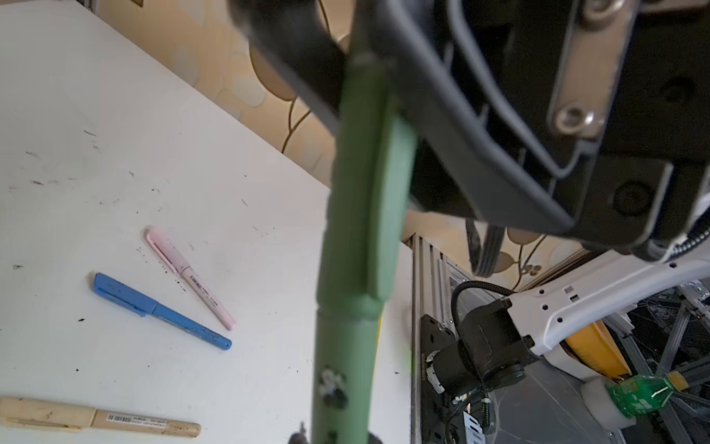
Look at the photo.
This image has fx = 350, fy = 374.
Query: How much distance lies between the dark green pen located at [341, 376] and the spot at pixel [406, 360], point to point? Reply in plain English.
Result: The segment joining the dark green pen located at [341, 376] and the spot at pixel [406, 360] has a length of 0.469 m.
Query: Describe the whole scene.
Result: A black gripper holds a green pen over a white tabletop with dark marks on it, where pink, blue and beige pens lie. Beyond the table there is a patterned beige surface, and a white and black robot arm is on the right. A bottle with a green label and a yellow cap is near the right edge.
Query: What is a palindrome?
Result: A palindrome is a word or phrase that reads the same forwards and backwards, such as "level".
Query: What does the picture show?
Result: It shows a close-up robot gripper holding a pen above a white table where more pens are lying.
